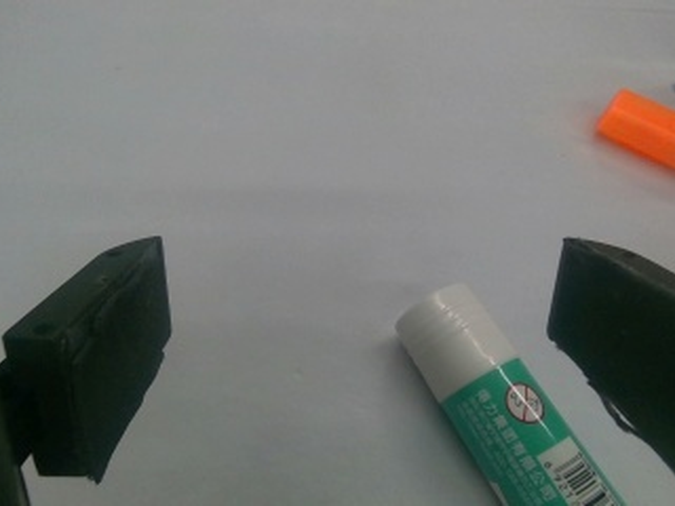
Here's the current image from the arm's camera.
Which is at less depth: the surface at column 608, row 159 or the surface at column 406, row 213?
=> surface at column 406, row 213
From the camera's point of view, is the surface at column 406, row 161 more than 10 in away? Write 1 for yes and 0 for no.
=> 0
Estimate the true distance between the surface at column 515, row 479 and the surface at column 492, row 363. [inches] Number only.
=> 1.1
